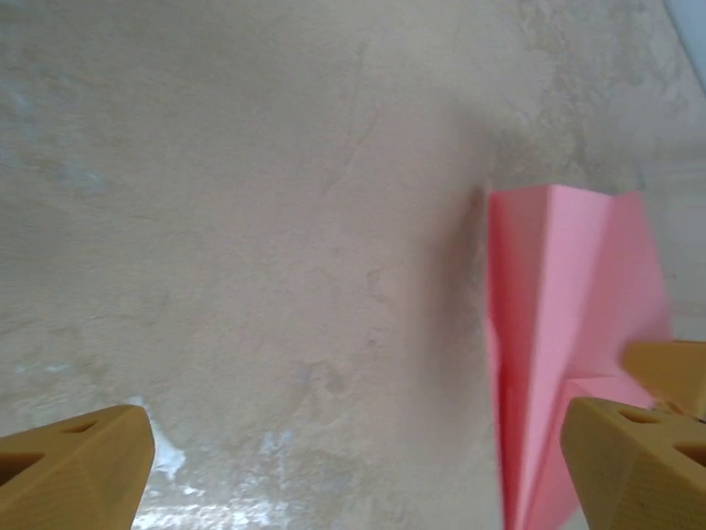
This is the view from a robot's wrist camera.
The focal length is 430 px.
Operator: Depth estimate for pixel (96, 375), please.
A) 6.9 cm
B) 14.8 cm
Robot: B) 14.8 cm
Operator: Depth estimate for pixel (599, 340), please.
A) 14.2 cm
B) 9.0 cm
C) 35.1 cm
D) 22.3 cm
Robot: D) 22.3 cm
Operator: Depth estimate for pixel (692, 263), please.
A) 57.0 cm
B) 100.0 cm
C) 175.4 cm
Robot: A) 57.0 cm
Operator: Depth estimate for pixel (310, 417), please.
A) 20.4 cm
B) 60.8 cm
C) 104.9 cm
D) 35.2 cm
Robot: A) 20.4 cm
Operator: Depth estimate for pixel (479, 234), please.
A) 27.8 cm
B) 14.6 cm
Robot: A) 27.8 cm
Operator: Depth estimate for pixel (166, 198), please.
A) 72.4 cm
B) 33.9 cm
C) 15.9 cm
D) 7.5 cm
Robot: C) 15.9 cm
